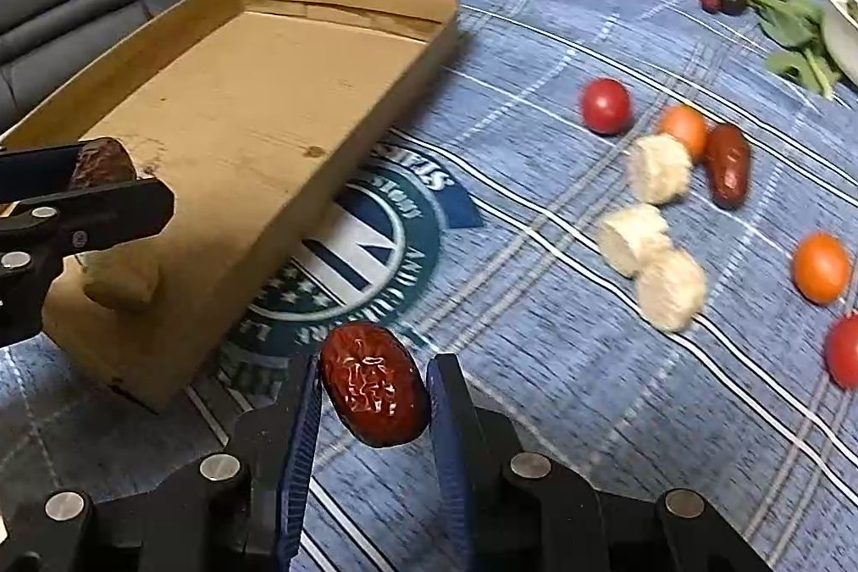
real distance the shallow cardboard tray at (259, 91) to the white chunk at (673, 286) (meters)	0.262
the shiny red date at (372, 378) end-to-end length (meters)	0.031
the shiny red date at (372, 378) grip opening (meters)	0.021
farther object (the white chunk at (673, 286) | the shallow cardboard tray)	shallow cardboard tray
